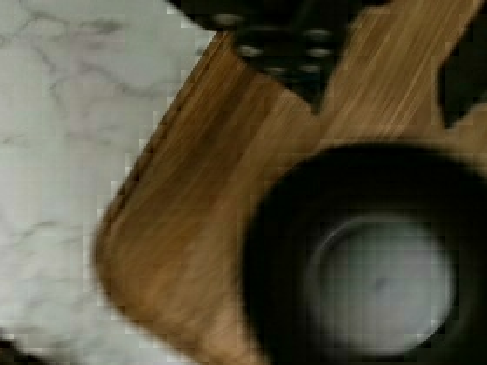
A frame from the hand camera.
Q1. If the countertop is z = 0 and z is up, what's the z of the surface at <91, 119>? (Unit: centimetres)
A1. 0.0

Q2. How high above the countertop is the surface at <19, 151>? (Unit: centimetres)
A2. 0.0

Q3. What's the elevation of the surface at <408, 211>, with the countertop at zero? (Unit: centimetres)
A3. 2.2

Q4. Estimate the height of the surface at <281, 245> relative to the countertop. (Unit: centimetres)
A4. 4.0

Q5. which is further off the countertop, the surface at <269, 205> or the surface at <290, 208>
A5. surface at <269, 205>

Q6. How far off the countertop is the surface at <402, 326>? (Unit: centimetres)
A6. 1.5

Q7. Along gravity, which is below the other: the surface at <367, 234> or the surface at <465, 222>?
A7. surface at <367, 234>

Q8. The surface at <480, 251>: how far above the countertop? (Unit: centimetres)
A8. 3.3

